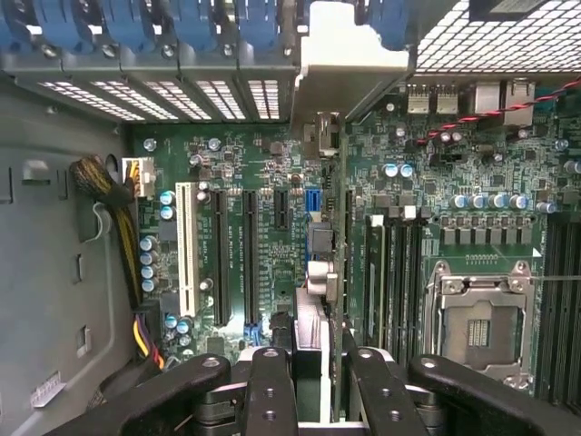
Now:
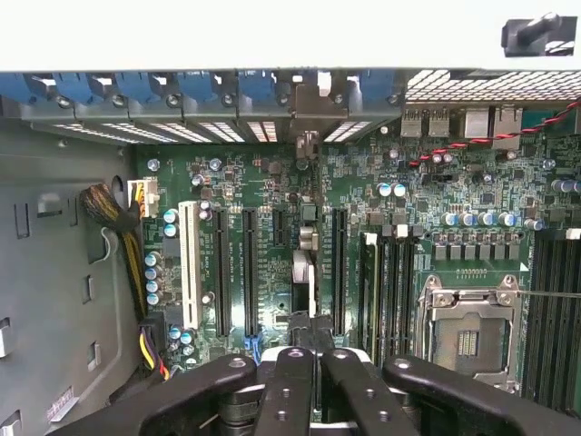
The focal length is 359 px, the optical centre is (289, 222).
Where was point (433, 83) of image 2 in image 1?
[445, 46]
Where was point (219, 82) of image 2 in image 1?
[218, 31]
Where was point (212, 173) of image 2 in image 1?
[211, 153]
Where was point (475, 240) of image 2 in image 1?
[485, 224]
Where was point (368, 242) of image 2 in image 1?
[374, 225]
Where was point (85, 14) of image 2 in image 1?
out of view
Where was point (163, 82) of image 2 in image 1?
[158, 31]
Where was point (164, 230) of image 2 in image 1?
[161, 212]
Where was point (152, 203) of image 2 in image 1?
[147, 182]
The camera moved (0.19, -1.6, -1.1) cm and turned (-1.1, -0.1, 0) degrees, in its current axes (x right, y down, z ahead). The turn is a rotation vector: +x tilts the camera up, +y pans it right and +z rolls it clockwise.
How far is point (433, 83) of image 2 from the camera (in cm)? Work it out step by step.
Same point in image 1: (445, 46)
Lens distortion: small
Corrected for the turn = (445, 46) rotated by (1.1, 0.1, 0) degrees = (447, 37)
Shift in y = 37 - 83 = -46 px
Pixels from centre = 37 - 222 = -185 px
Depth = (focal length × move down - pixels from centre × move ahead) / shift = (359 × (-1.6) - (-185) × (-1.1)) / (-46) = (-574.4 - 203.5) / (-46) = -777.9 / (-46) = 16.9 cm
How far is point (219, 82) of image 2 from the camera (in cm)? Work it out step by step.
Same point in image 1: (218, 31)
Lens distortion: small
Corrected for the turn = (218, 31) rotated by (1.1, 0.1, 0) degrees = (218, 22)
Shift in y = 22 - 82 = -60 px
Pixels from centre = 22 - 222 = -200 px
Depth = (focal length × move down - pixels from centre × move ahead) / shift = (359 × (-1.6) - (-200) × (-1.1)) / (-60) = (-574.4 - 220) / (-60) = -794.4 / (-60) = 13.2 cm
